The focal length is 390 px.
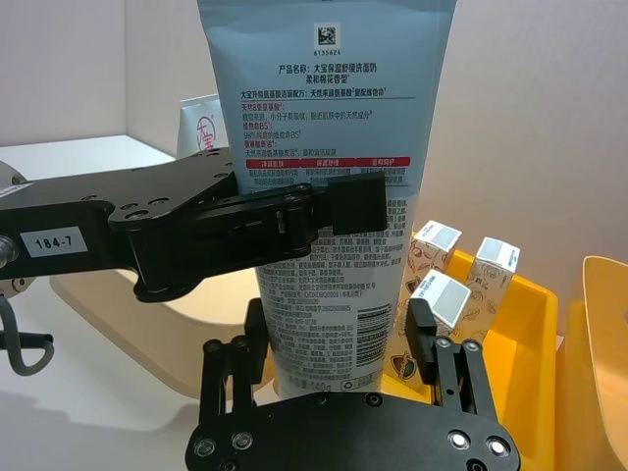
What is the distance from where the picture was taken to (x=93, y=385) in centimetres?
27.9

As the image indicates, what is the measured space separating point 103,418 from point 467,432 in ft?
0.815

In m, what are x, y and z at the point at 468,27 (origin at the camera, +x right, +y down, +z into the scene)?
(0.164, -0.223, 0.409)

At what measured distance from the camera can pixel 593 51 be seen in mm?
362

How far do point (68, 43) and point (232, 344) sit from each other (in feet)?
2.340

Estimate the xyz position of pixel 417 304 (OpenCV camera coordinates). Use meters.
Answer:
(0.043, 0.029, 0.165)

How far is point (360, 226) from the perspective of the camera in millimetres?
128

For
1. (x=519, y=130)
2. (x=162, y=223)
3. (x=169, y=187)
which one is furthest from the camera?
(x=519, y=130)

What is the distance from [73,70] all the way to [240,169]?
0.705m

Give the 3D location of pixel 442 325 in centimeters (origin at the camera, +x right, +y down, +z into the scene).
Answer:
(8.3, 5.9, 25.4)

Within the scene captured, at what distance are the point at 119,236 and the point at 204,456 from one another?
0.233 feet

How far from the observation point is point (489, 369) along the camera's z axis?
37.0 cm

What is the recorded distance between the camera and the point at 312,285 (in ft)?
0.462

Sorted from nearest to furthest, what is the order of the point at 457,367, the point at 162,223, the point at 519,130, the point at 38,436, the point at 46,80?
the point at 162,223 → the point at 457,367 → the point at 38,436 → the point at 519,130 → the point at 46,80

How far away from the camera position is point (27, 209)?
0.393 feet

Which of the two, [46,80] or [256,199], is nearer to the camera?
[256,199]

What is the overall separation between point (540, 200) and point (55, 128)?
2.519ft

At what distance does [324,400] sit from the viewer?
0.121 m

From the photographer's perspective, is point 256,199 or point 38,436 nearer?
point 256,199

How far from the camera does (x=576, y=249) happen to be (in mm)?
418

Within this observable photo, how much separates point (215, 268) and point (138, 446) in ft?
0.672

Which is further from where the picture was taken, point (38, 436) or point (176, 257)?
point (38, 436)

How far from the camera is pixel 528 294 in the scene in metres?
0.395
